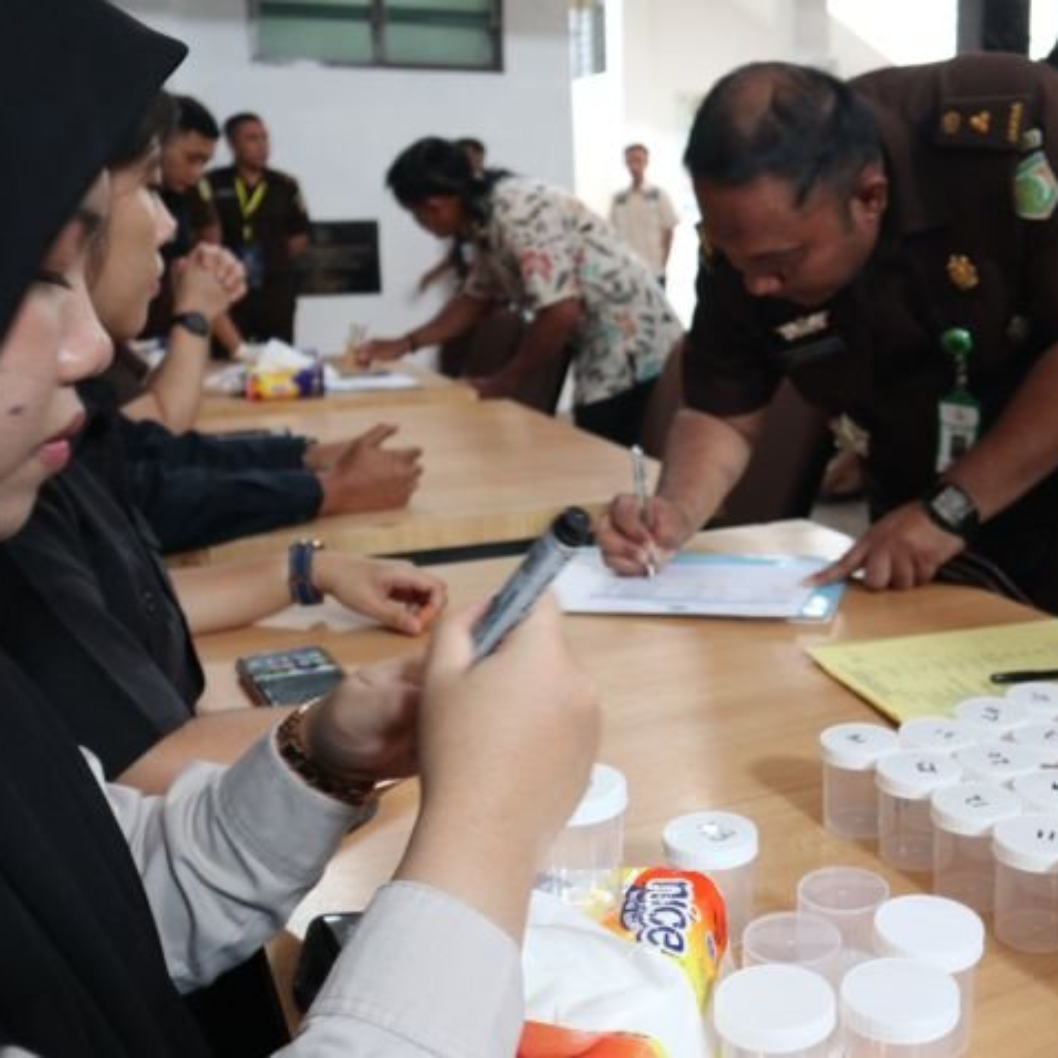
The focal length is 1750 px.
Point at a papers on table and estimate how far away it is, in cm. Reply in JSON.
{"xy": [702, 588], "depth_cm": 161.4}
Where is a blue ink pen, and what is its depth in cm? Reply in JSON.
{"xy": [531, 580], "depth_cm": 83.3}
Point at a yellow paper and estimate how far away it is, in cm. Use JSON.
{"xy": [1003, 648], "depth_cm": 139.9}
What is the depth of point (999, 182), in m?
1.74
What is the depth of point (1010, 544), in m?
1.92
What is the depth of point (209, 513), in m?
1.86
